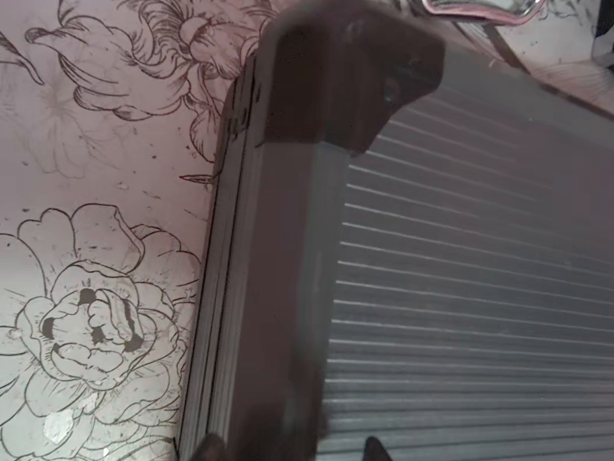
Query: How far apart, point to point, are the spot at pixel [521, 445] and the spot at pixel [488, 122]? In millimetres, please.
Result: approximately 105 mm
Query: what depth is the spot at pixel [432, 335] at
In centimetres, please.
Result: approximately 12.1 cm
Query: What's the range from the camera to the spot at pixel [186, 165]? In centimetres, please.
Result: approximately 18.6 cm
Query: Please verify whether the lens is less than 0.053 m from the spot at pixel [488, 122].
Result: no
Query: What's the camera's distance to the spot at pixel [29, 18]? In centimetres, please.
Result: approximately 16.0 cm
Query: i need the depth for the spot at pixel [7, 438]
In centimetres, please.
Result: approximately 15.7 cm
